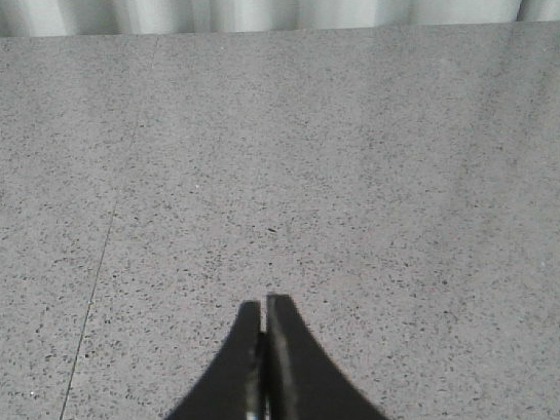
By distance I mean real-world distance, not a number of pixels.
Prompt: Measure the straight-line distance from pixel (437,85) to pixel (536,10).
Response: My estimate is 0.243 m.

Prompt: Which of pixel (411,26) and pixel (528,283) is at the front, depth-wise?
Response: Pixel (528,283), I think.

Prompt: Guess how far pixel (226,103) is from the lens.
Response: Looks like 0.520 m.

